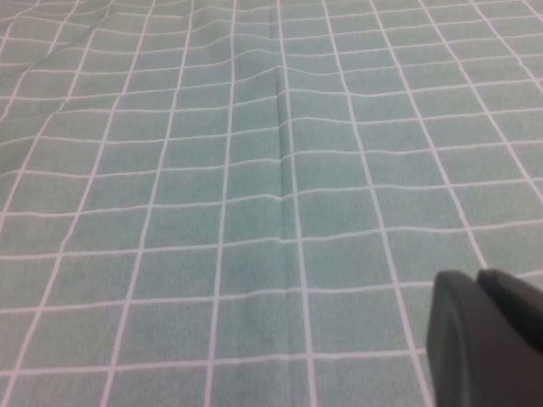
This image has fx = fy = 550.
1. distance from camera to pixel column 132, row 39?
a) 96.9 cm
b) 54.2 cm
b) 54.2 cm
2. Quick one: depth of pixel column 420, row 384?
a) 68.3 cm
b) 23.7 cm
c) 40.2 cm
b) 23.7 cm
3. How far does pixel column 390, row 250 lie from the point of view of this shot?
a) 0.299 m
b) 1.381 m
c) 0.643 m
a) 0.299 m
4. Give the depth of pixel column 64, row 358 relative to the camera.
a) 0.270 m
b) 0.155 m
a) 0.270 m
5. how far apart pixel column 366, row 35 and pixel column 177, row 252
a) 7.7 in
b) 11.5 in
b) 11.5 in
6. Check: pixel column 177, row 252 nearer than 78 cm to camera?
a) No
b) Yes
b) Yes
